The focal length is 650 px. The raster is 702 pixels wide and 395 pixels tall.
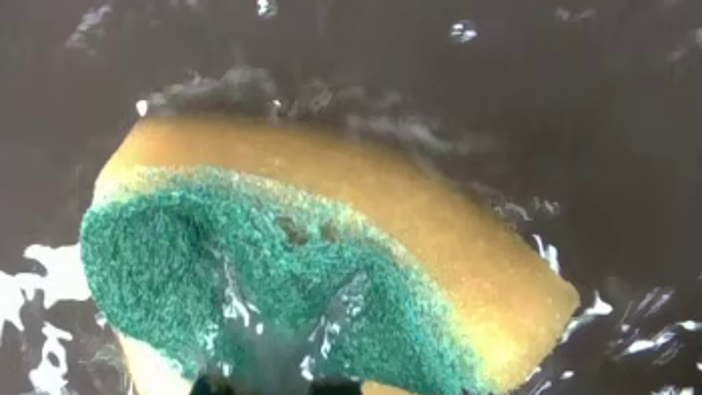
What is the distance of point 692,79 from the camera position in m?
0.098

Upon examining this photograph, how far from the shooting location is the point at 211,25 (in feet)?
0.308

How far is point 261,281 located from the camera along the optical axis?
0.085m

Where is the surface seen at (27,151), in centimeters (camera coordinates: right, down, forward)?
(-5.2, -0.7, 10.0)

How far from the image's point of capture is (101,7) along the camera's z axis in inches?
3.65

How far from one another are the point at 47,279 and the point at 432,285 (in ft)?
0.214

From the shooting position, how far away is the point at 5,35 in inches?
3.70

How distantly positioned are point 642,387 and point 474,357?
0.138ft

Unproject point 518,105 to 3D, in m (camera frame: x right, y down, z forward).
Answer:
(0.024, -0.014, 0.099)

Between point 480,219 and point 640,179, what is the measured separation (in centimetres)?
2.6

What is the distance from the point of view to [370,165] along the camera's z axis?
9.4cm

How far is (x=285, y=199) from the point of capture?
83mm

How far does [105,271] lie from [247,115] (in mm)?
31

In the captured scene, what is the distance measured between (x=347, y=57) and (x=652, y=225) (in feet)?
0.175

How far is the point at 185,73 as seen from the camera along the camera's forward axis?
0.316 feet

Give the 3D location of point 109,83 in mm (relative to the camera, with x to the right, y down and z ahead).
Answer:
(-37, -18, 97)

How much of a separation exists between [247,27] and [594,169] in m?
0.056

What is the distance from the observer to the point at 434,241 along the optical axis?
0.088 meters

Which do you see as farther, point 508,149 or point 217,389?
point 508,149
